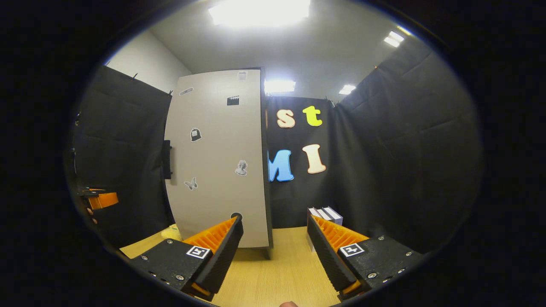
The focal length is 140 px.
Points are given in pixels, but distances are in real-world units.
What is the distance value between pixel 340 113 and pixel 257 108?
1105mm

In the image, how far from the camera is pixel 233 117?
417mm

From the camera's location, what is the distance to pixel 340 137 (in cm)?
114.5

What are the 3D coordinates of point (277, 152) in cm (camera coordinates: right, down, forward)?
(3.3, -4.0, 116.5)

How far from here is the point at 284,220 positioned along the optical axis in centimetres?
98.9

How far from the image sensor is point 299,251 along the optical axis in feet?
1.649

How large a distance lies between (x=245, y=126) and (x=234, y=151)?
96 millimetres

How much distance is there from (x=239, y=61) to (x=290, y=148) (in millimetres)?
2342

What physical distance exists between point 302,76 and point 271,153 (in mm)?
2381

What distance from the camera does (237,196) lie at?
39.9 centimetres

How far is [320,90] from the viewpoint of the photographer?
9.247 feet

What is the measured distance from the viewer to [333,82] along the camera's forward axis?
2449 mm

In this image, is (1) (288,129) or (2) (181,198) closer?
(2) (181,198)

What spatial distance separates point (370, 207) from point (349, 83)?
3.097 meters

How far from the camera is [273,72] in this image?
2332 mm

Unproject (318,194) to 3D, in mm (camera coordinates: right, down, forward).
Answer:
(380, 360, 1042)

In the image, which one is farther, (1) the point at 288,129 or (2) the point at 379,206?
(1) the point at 288,129

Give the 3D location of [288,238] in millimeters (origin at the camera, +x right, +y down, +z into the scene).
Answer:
(88, 543, 659)

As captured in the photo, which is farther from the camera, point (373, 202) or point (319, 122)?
point (319, 122)

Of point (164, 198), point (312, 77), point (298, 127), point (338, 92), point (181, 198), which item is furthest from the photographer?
point (338, 92)

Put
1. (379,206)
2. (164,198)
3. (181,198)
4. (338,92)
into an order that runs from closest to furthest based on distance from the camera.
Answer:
(181,198) → (379,206) → (164,198) → (338,92)

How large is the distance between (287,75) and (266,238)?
306.7cm

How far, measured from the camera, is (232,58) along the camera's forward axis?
187.6cm
